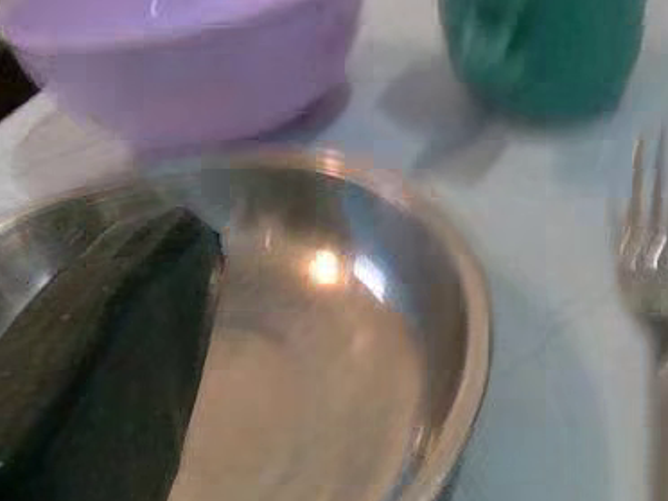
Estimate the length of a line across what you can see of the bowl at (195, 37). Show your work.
Real size ≈ 12.1 cm
Edge pixels: (25, 70), (360, 7)
Size in pixels = sqrt((360 - 25)^2 + (70 - 7)^2) = 341 px
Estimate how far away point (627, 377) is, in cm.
17.5
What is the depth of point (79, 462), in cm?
6.1
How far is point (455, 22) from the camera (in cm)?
25.6
